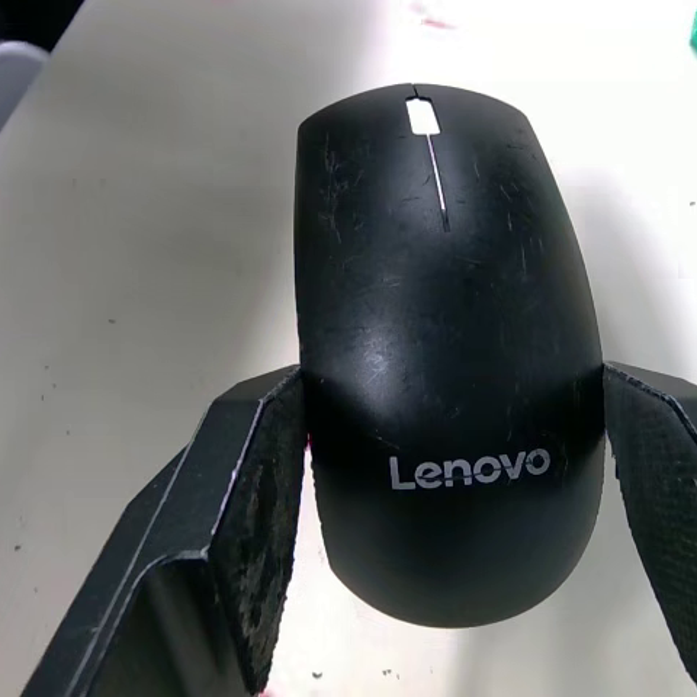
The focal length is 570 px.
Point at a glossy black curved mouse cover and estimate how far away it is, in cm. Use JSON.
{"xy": [449, 337], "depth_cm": 9.5}
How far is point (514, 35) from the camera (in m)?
0.210
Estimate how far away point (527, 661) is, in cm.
12.2
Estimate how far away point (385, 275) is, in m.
0.101
